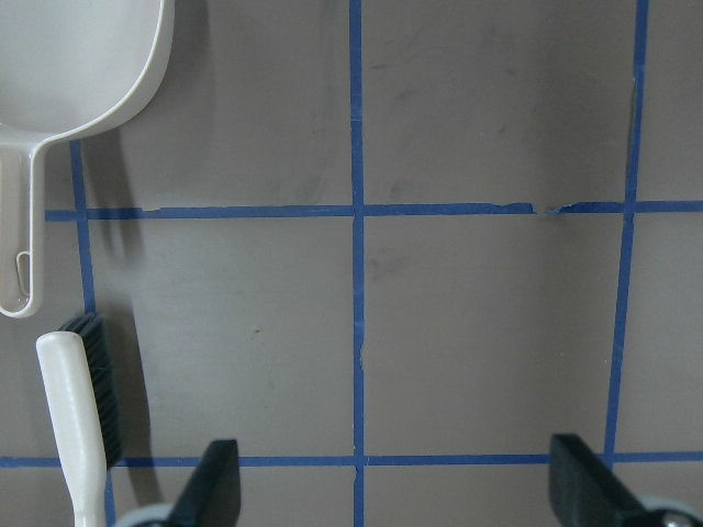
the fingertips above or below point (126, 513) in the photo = Above.
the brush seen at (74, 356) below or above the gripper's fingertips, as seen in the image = Above.
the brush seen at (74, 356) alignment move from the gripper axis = 24.4 centimetres to the left / 4.4 centimetres down.
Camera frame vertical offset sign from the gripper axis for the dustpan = Up.
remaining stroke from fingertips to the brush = 25.3 centimetres.
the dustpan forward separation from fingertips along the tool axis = 28.7 centimetres.
